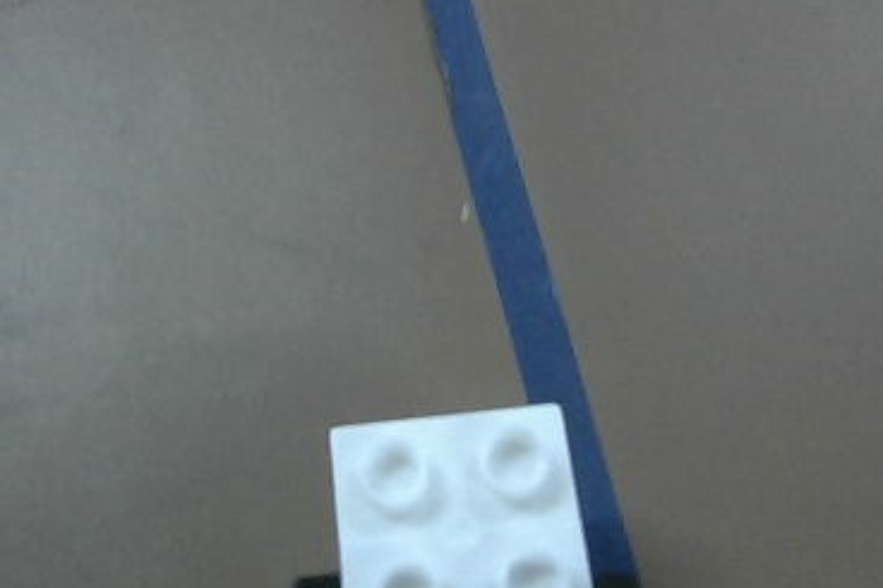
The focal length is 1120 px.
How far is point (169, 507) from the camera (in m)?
0.189
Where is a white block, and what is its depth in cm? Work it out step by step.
Position in the image: (466, 579)
Endpoints: (341, 558), (581, 529)
Size in pixels = √((581 - 341)² + (558 - 529)²) = 242 px
Real size ≈ 3.1 cm
Depth = focal length · real size / size in pixels = 1120 · 3.1 / 242 = 14.3 cm
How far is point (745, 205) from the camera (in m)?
0.202
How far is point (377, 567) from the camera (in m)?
0.140
